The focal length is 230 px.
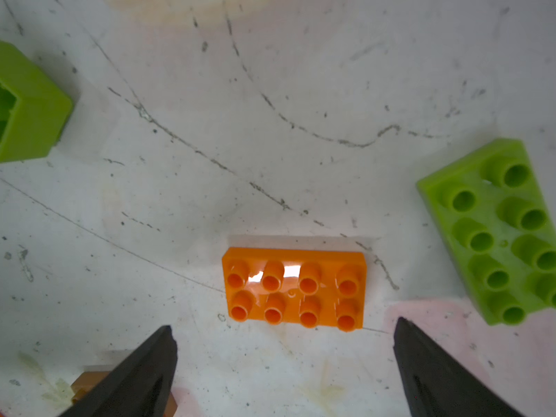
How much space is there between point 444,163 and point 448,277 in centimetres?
4.8

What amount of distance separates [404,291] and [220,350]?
0.347ft

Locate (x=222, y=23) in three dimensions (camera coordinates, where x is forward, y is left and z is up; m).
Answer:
(0.087, 0.021, 0.065)

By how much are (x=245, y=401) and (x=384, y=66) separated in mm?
182

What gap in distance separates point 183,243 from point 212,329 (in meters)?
0.05

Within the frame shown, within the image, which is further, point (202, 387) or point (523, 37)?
point (202, 387)

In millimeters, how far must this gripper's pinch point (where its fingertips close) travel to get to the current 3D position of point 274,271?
25

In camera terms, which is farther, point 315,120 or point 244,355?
point 244,355

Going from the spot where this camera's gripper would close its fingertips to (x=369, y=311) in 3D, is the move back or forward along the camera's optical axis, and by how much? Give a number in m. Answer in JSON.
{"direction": "forward", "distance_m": 0.018}

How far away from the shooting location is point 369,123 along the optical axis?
0.09 metres

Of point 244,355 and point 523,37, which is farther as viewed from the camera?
point 244,355

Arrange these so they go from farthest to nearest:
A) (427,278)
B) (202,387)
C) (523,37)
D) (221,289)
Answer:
(202,387) > (221,289) > (427,278) > (523,37)

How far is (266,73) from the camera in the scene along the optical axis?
89 mm

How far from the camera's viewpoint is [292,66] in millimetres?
87

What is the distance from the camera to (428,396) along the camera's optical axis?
0.264ft

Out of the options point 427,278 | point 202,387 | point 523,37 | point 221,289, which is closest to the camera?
point 523,37

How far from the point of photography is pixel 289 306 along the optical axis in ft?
0.36

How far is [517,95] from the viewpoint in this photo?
0.255 ft

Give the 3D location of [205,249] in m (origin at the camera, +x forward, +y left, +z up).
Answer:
(0.119, 0.037, -0.019)

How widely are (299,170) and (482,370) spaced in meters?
0.13

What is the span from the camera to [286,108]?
92 millimetres

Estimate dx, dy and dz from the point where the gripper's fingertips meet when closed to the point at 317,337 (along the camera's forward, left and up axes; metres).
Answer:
(0.028, -0.018, -0.015)

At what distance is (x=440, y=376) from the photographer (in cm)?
7.2

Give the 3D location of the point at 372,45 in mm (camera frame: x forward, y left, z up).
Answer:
(81, -34, 54)

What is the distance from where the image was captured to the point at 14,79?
0.286 feet

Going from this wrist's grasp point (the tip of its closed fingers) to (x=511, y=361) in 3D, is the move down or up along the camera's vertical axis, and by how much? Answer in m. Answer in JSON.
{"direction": "down", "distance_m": 0.018}

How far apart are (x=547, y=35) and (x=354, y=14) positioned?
6.1 centimetres
